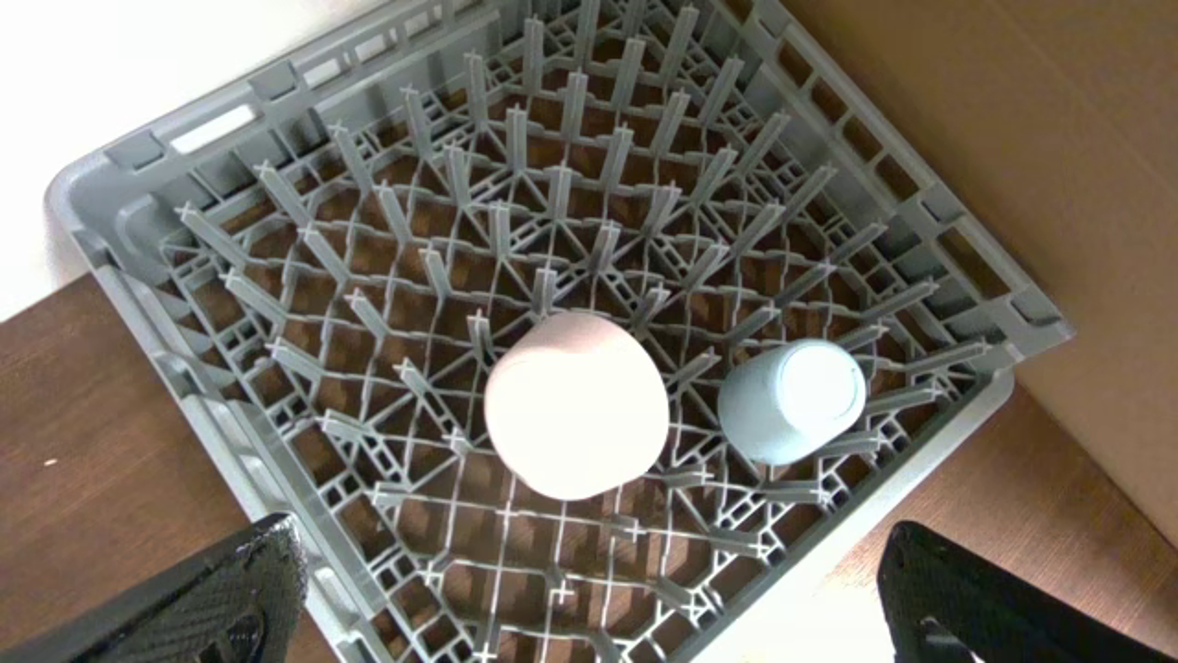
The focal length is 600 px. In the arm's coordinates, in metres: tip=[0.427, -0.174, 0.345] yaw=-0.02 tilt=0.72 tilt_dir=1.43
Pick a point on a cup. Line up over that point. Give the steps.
Cup: pixel (575, 407)
Going straight down, the gripper lands at: (532, 514)
Error right in the image ≈ 0.021 m
Error up in the image ≈ 0.062 m
Image right, in the arm's axes = (cos(yaw), sin(yaw)) = (cos(-0.02), sin(-0.02)) = (1.000, -0.020)
Image up, in the arm's axes = (-sin(yaw), cos(yaw)) = (0.020, 1.000)
Move = error right × image right + error up × image up = 0.021 × (1.000, -0.020) + 0.062 × (0.020, 1.000) = (0.022, 0.062) m
Goal = tip + move = (0.427, -0.174) + (0.022, 0.062) = (0.449, -0.112) m
Distance to move = √(0.022² + 0.062²) = 0.066 m
Lined up before the move (within 0.02 m)? 0.066 ≥ 0.02, so no
